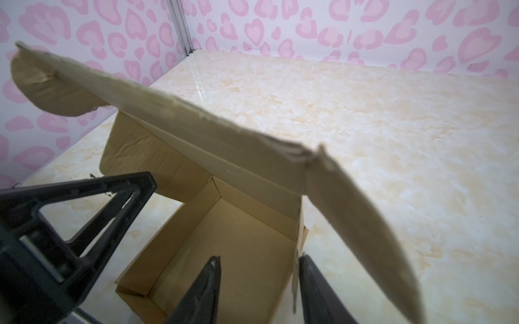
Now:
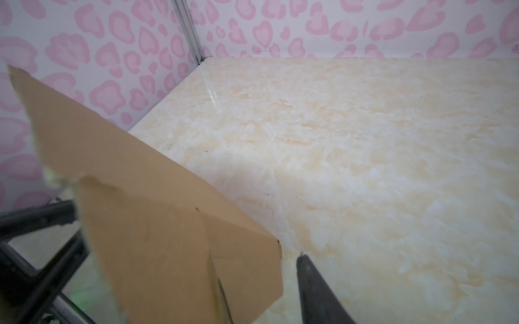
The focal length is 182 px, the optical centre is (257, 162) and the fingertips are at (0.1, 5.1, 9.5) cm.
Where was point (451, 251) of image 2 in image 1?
[418, 230]
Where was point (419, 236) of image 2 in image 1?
[393, 218]
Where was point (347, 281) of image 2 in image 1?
[332, 257]
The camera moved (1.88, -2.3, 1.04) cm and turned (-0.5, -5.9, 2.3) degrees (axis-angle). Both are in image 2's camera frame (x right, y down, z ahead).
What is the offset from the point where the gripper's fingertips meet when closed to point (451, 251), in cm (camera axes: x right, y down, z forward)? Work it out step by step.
Same point in image 1: (418, 230)
Lens distortion: small
Without the rotation = (418, 230) rotated by (0.5, 5.9, -2.3) degrees = (457, 228)
Shift in y = 228 - 251 = -23 px
Pixels from centre = 228 - 162 = 66 px
Depth = (focal length * move down - pixels from centre * move ahead) / shift = (182 * (-2.3) - 66 * 1.04) / (-23) = (-418.6 - 68.64) / (-23) = -487.24 / (-23) = 21.2 cm
Right of the camera ~ 22.7 cm
Down from the camera ~ 9.7 cm
Offset = (right, down, depth) - fingertips = (22.7, 9.7, 21.2) - (0.1, 5.1, 9.5) = (22.6, 4.6, 11.7) cm
Between the fingers? no
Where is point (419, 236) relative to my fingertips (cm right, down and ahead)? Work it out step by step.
Same point in image 1: (393, 218)
Lens distortion: small
Without the rotation = (393, 218) rotated by (0.5, 5.9, -2.3) degrees = (427, 215)
Shift in y = 215 - 236 = -21 px
Pixels from centre = 215 - 162 = 53 px
Depth = (focal length * move down - pixels from centre * move ahead) / shift = (182 * (-2.3) - 53 * 1.04) / (-21) = (-418.6 - 55.12) / (-21) = -473.72 / (-21) = 22.6 cm
Right of the camera ~ 20.2 cm
Down from the camera ~ 8.6 cm
Offset = (right, down, depth) - fingertips = (20.2, 8.6, 22.6) - (0.1, 5.1, 9.5) = (20.1, 3.5, 13.1) cm
Between the fingers? no
